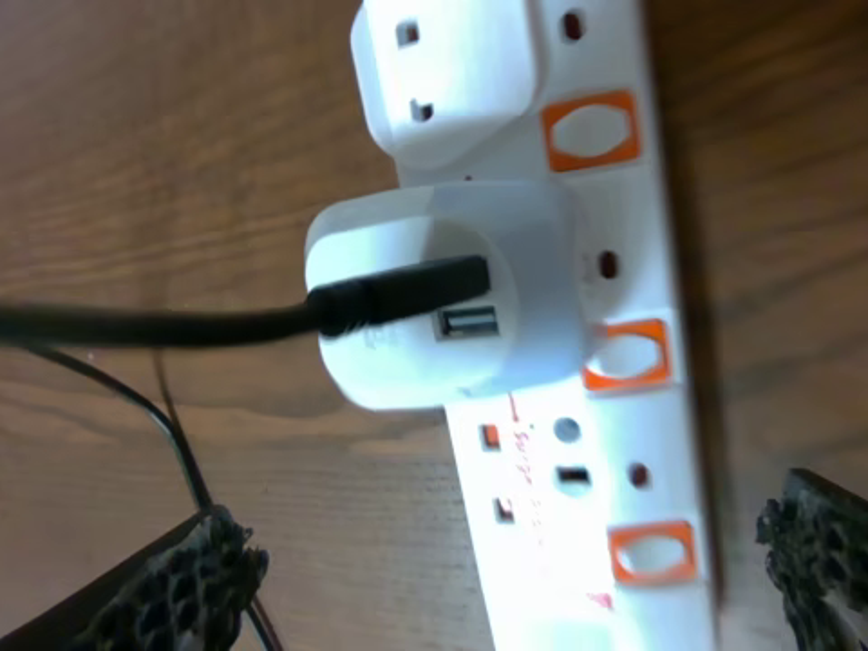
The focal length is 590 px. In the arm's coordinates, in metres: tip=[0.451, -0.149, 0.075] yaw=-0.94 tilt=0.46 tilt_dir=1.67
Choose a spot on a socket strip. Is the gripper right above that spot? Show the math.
Socket strip: pixel (577, 454)
Spot straight below the gripper: (578, 420)
Gap right in the image ≈ 0.001 m
Gap up in the image ≈ -0.009 m
Image right, in the arm's axes = (cos(yaw), sin(yaw)) = (cos(-0.94), sin(-0.94)) = (0.590, -0.808)
Image up, in the arm's axes = (-sin(yaw), cos(yaw)) = (0.808, 0.590)
Move = gap right · image right + gap up · image up = 0.001 · (0.590, -0.808) + (-0.009) · (0.808, 0.590) = (-0.007, -0.006) m
Target = tip + move = (0.451, -0.149) + (-0.007, -0.006) = (0.444, -0.155) m
Distance to move = √((-0.007)² + (-0.006)²) = 0.009 m
Lined up (within 0.02 m)? 0.009 < 0.02, so yes
